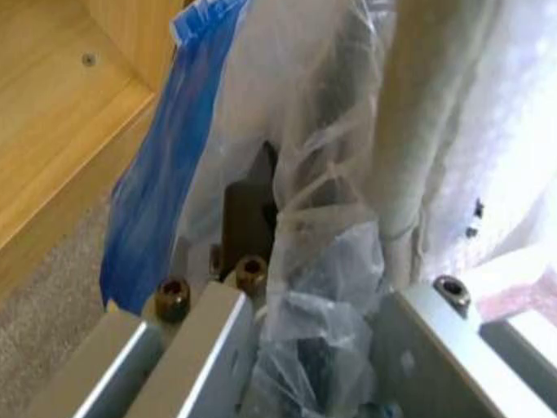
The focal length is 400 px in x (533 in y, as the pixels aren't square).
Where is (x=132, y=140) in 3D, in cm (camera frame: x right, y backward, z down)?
(-16.9, -44.0, -5.9)

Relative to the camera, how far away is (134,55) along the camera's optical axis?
16.49 inches

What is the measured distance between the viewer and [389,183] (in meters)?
0.098

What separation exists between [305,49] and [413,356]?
0.074m

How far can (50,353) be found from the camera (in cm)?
38.5

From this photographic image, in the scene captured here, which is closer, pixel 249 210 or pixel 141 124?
pixel 249 210

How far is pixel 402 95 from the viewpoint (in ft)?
0.283

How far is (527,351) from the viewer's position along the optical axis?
8.0cm

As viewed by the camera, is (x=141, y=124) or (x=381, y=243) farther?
(x=141, y=124)

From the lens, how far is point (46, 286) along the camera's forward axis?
1.316 feet

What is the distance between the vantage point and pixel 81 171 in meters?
0.372

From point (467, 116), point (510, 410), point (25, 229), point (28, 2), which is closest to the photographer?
point (510, 410)

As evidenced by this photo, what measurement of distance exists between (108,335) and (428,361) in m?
0.065

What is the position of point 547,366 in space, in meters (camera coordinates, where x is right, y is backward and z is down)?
(0.049, -0.076, 0.021)

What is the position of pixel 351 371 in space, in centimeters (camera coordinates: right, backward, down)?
(1.8, -10.2, 3.0)

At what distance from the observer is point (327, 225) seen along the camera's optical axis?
4.11 inches

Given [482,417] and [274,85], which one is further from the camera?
[274,85]

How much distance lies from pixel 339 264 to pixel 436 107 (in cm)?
3.6

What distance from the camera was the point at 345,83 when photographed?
11.2 cm

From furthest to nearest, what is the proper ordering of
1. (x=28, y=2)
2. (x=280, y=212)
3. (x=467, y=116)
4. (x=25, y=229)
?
1. (x=28, y=2)
2. (x=25, y=229)
3. (x=280, y=212)
4. (x=467, y=116)

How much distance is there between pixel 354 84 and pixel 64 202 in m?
0.356

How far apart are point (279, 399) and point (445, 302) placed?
0.042 m

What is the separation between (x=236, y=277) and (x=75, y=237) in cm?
39.3
